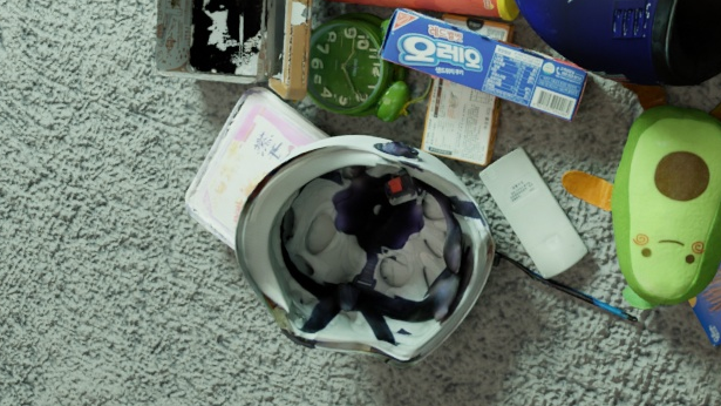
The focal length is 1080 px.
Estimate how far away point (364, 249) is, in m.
1.04
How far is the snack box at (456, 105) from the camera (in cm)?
115.1
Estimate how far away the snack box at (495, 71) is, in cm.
109.6
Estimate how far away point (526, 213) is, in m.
1.12
